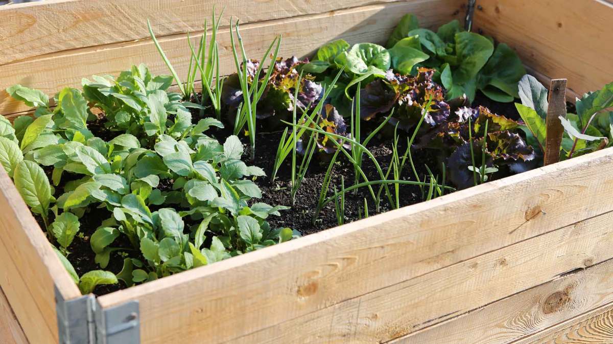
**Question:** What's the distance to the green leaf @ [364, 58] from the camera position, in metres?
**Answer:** 1.94 metres.

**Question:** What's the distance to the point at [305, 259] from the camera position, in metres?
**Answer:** 1.24 metres.

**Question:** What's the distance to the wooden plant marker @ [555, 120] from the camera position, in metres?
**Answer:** 1.51 metres.

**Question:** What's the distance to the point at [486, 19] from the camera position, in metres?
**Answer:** 2.19 metres.

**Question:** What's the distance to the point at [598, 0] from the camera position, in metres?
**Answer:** 1.95 metres.

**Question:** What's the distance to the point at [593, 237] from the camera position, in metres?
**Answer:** 1.51 metres.

